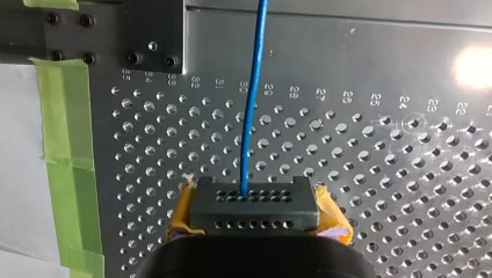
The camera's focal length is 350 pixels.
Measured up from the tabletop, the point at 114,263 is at 0 mm.
